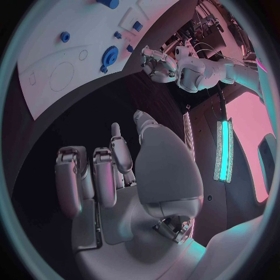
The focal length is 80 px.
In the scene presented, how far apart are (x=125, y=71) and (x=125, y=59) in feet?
0.575

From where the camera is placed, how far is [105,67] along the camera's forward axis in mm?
214

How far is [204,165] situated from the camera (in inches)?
45.29

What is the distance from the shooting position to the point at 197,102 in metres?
2.144

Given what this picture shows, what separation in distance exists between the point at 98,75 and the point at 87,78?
51 mm

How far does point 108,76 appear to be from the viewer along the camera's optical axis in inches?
13.50

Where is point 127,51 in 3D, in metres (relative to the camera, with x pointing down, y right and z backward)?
(-0.293, -0.045, -0.247)

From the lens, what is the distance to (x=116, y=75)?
15.87 inches

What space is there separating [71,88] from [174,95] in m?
2.990

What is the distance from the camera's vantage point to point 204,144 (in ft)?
4.489

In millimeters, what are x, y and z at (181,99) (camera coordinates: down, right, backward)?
(-1169, 1579, -2439)

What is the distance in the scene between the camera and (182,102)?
2.472 m

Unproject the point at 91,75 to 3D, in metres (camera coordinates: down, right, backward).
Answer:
(-0.173, -0.153, -0.204)

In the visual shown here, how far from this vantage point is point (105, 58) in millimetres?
182

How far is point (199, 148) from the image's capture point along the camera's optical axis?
1443 mm

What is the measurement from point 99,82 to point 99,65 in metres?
0.127
